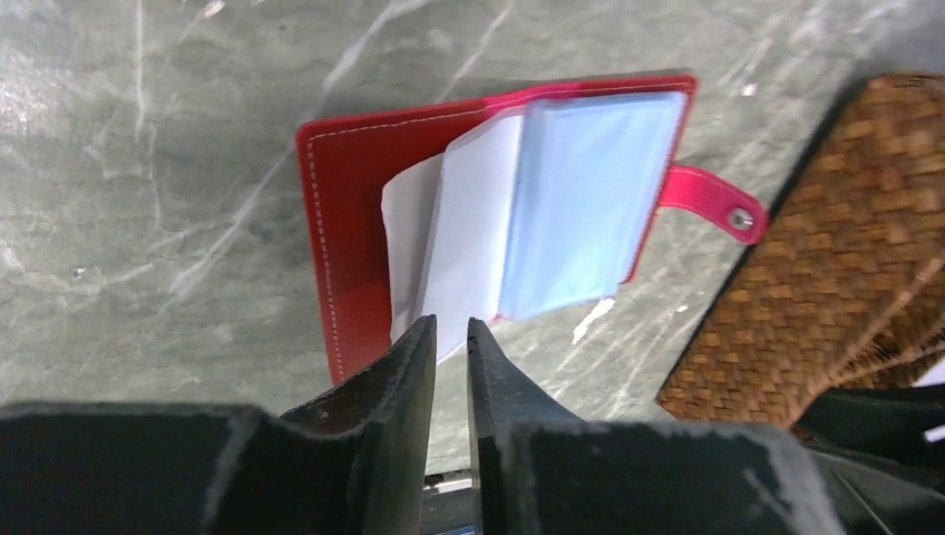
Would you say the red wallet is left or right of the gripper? Relative to my fingers, the red wallet is on my left.
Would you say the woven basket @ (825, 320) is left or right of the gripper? Relative to my fingers, the woven basket @ (825, 320) is on my right.
